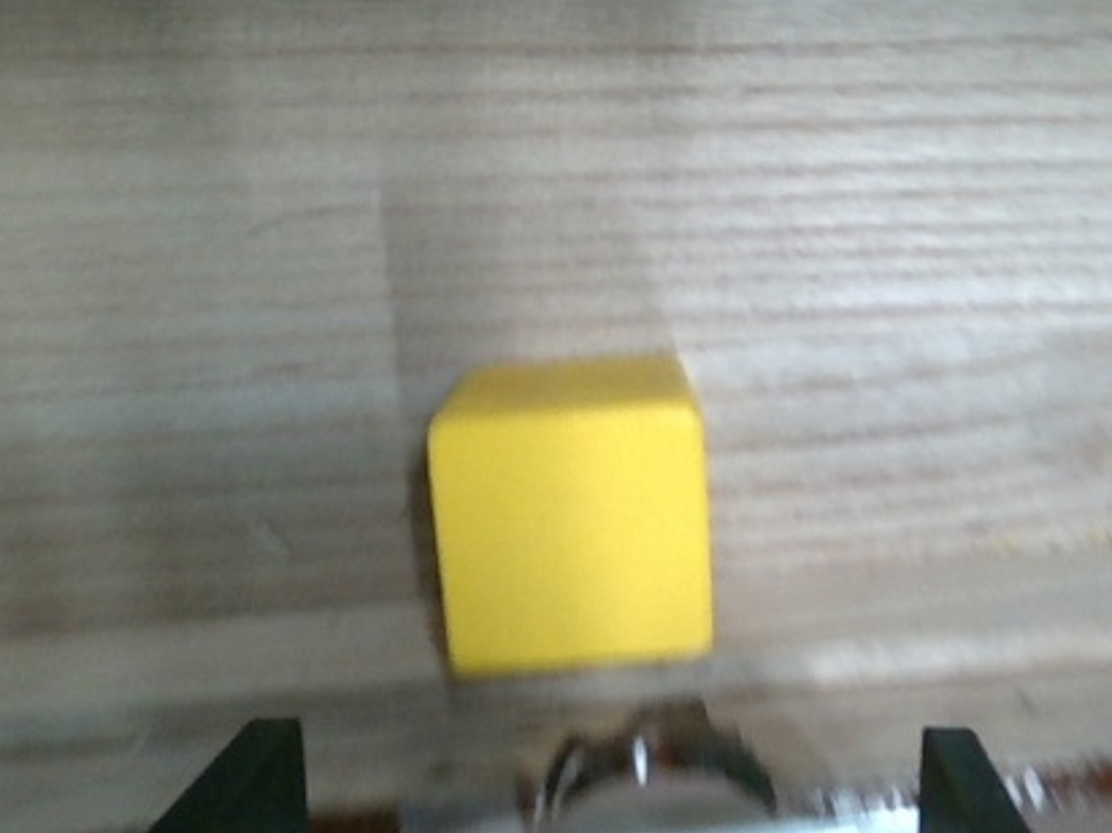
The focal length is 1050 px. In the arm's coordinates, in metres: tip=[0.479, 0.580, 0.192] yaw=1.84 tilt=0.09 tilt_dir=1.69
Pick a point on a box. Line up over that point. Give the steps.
Box: at (1037, 158)
Spot straight below the gripper: (616, 672)
Error right in the picture ≈ 0.097 m
Error up in the picture ≈ 0.096 m
Picture right, in the arm's axes = (cos(yaw), sin(yaw)) = (cos(1.84), sin(1.84)) = (-0.266, 0.964)
Picture up, in the arm's axes = (-sin(yaw), cos(yaw)) = (-0.964, -0.266)
Move = error right × picture right + error up × picture up = 0.097 × (-0.266, 0.964) + 0.096 × (-0.964, -0.266) = (-0.118, 0.068) m
New position = tip + move = (0.479, 0.580) + (-0.118, 0.068) = (0.361, 0.648) m
Distance to move = √((-0.118)² + 0.068²) = 0.136 m
Lined up to begin with (within 0.02 m)? 0.136 ≥ 0.02, so no
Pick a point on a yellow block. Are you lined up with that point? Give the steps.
Yellow block: at (566, 463)
Spot straight below the gripper: (616, 672)
Error right in the picture ≈ -0.008 m
Error up in the picture ≈ 0.039 m
Picture right, in the arm's axes = (cos(yaw), sin(yaw)) = (cos(1.84), sin(1.84)) = (-0.266, 0.964)
Picture up, in the arm's axes = (-sin(yaw), cos(yaw)) = (-0.964, -0.266)
Move = error right × picture right + error up × picture up = -0.008 × (-0.266, 0.964) + 0.039 × (-0.964, -0.266) = (-0.035, -0.018) m
New position = tip + move = (0.479, 0.580) + (-0.035, -0.018) = (0.444, 0.562) m
Distance to move = √((-0.035)² + (-0.018)²) = 0.039 m
Lined up (within 0.02 m)? 0.039 ≥ 0.02, so no
